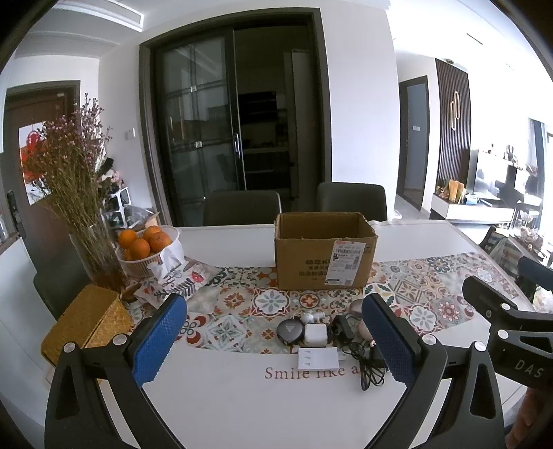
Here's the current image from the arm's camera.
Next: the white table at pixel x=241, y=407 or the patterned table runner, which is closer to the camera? the white table
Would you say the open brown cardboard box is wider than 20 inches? no
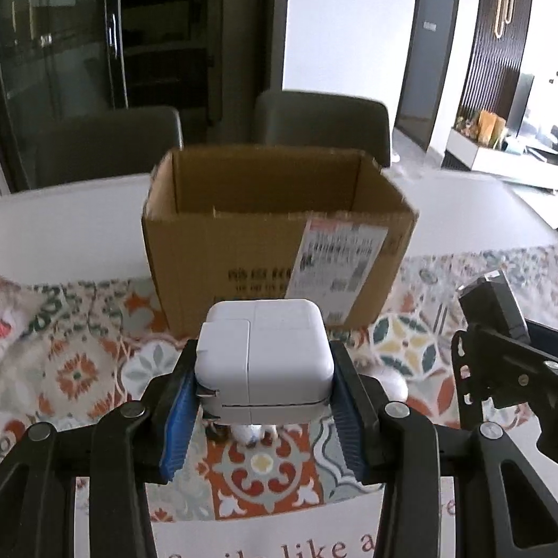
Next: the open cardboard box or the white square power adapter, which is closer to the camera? the white square power adapter
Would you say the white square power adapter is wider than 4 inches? no
